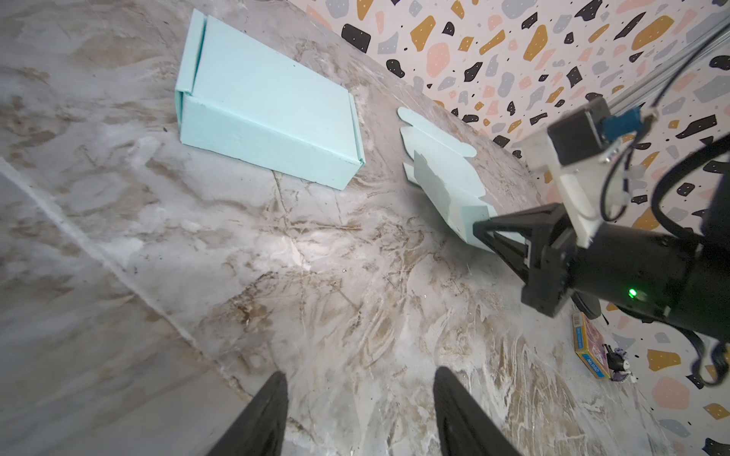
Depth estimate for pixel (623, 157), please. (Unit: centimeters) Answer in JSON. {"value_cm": 16.6}
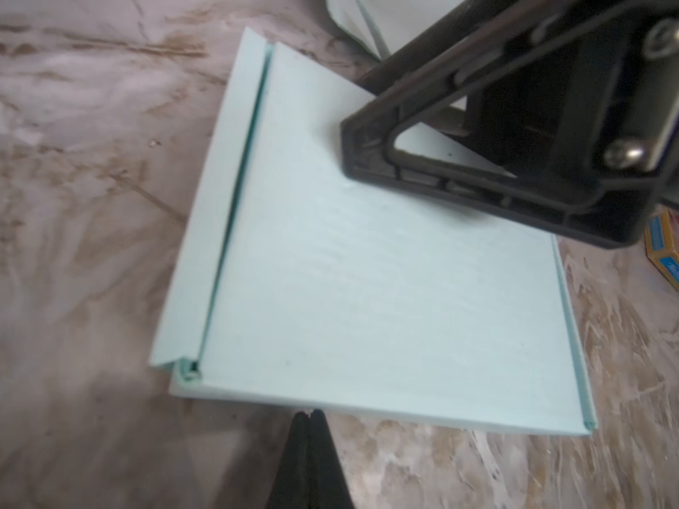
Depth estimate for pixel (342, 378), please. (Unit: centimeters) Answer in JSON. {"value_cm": 7.5}
